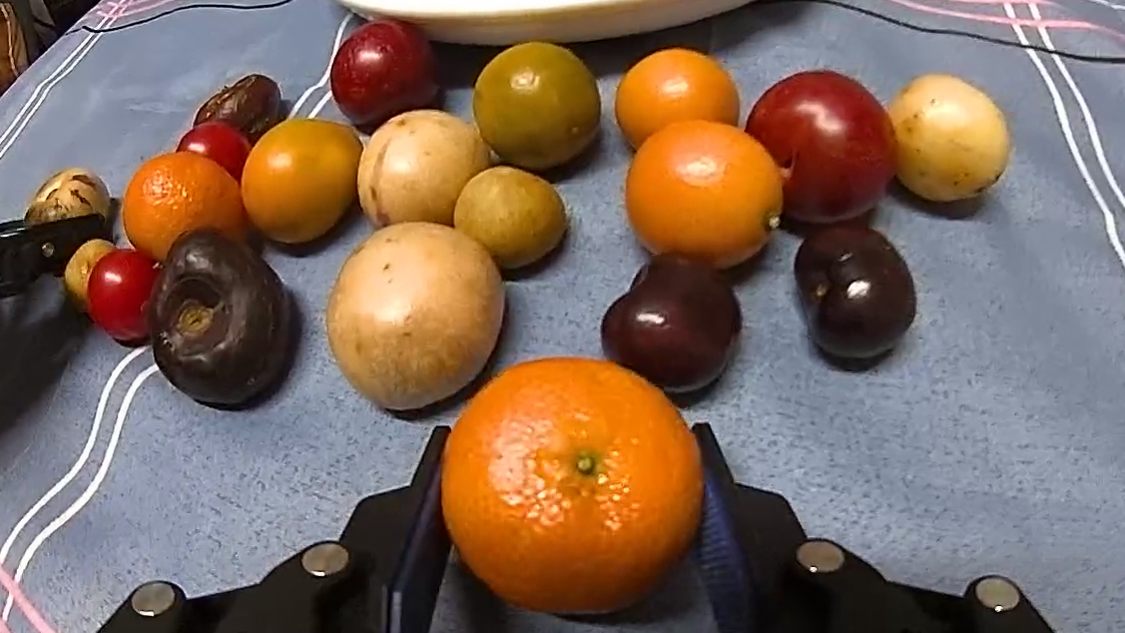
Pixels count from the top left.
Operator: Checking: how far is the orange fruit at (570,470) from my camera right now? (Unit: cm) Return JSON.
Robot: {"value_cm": 9.1}
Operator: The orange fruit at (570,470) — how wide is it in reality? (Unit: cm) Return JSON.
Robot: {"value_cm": 4.3}
